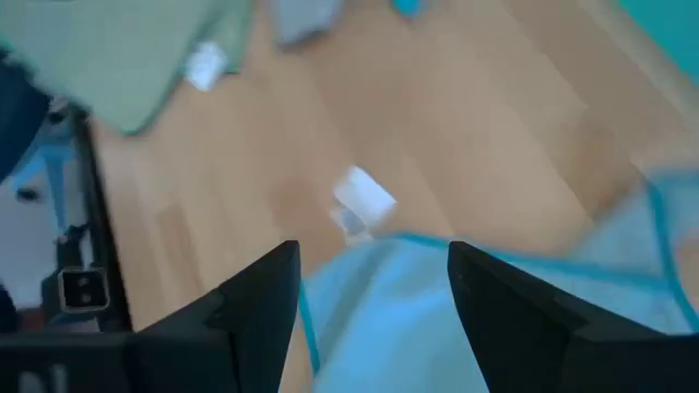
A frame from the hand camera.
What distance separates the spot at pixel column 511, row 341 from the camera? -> Approx. 7.4 cm.
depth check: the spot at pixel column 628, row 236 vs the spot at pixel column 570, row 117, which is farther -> The spot at pixel column 570, row 117.
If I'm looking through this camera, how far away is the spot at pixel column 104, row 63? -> Approx. 45.2 cm.
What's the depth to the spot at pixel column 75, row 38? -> Approx. 46.8 cm.
